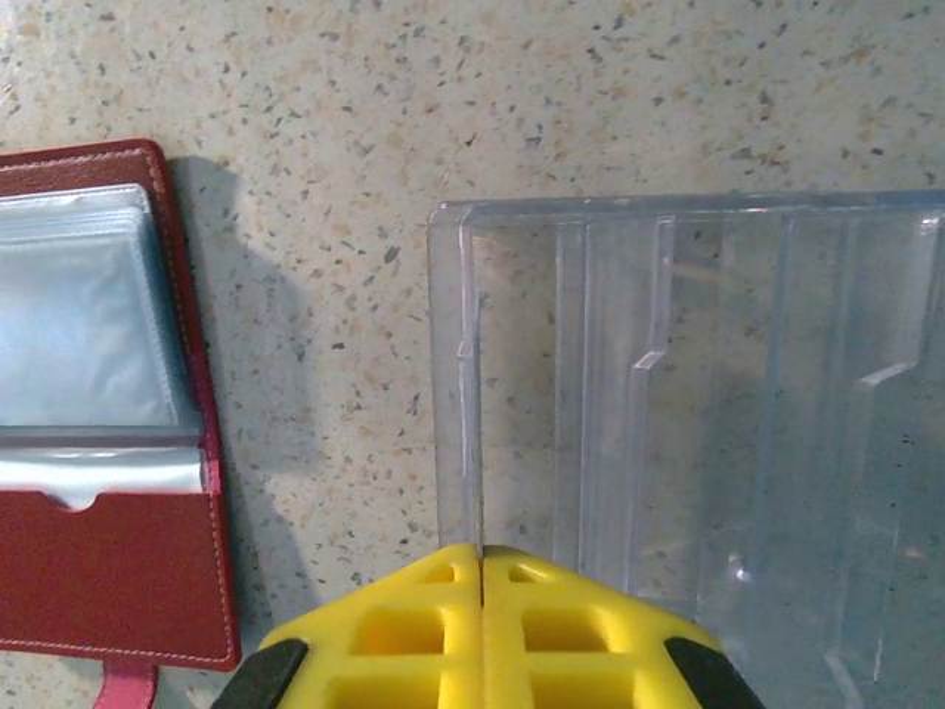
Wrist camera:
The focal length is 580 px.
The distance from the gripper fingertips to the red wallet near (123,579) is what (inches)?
5.9
